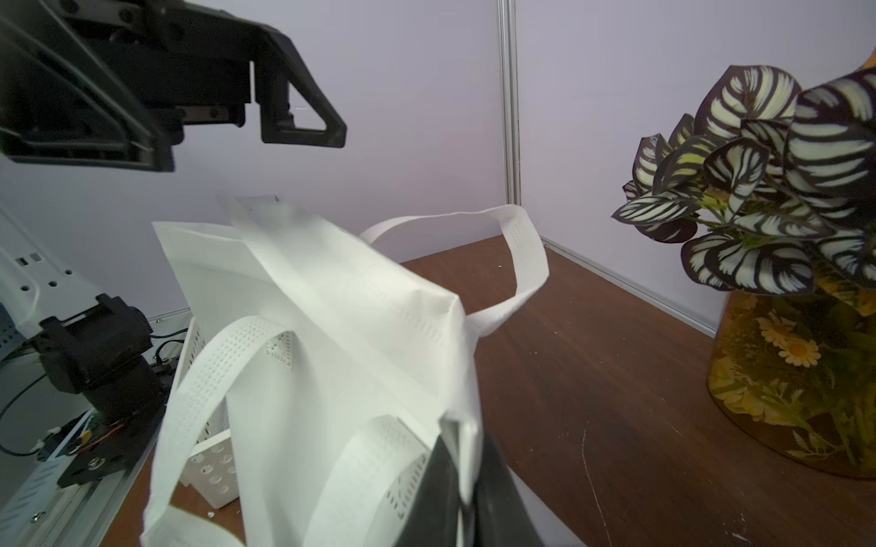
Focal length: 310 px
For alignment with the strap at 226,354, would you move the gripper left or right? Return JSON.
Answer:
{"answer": "left"}
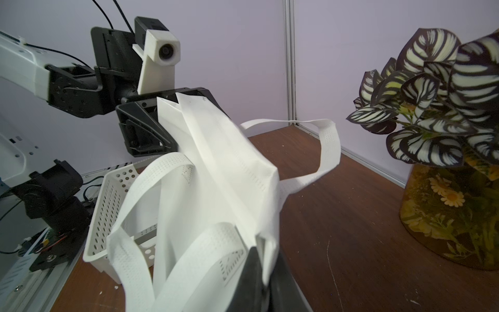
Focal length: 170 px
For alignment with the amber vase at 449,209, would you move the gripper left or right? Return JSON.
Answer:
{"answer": "right"}
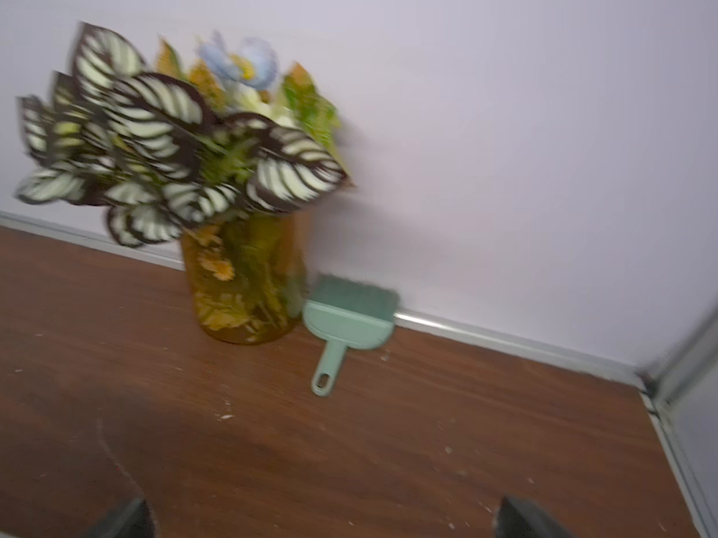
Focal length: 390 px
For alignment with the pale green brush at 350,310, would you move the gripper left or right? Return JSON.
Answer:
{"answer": "right"}
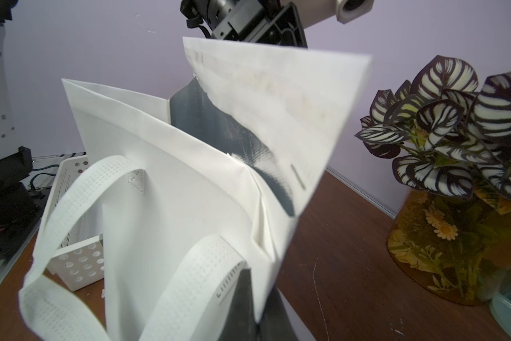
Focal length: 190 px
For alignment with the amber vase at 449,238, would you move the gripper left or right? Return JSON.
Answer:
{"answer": "right"}
